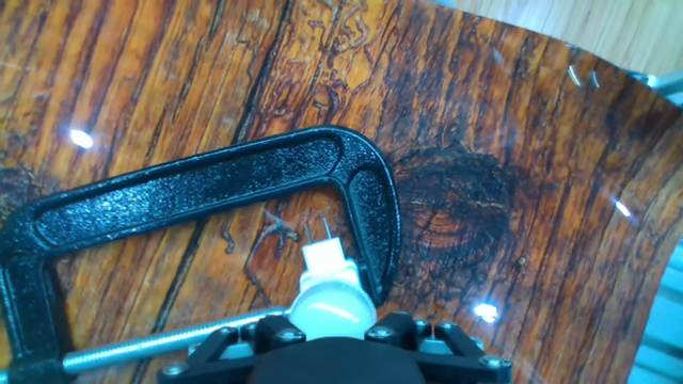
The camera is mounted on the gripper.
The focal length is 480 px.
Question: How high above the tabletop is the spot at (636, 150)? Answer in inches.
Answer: Relative to the tabletop, the height of the spot at (636, 150) is 0.6 inches.

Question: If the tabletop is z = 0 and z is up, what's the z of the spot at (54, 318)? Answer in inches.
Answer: Measured up from the tabletop, the spot at (54, 318) is at 0.7 inches.

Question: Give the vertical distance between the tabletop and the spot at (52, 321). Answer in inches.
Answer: Measured up from the tabletop, the spot at (52, 321) is at 0.8 inches.

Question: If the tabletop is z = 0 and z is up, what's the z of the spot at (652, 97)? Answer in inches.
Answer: Measured up from the tabletop, the spot at (652, 97) is at 2.1 inches.

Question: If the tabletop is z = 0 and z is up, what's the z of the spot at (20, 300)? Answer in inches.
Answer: Relative to the tabletop, the height of the spot at (20, 300) is 0.7 inches.

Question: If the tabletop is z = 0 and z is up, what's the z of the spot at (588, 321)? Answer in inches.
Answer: Relative to the tabletop, the height of the spot at (588, 321) is 0.0 inches.

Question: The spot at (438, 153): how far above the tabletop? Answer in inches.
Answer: Measured up from the tabletop, the spot at (438, 153) is at 0.0 inches.

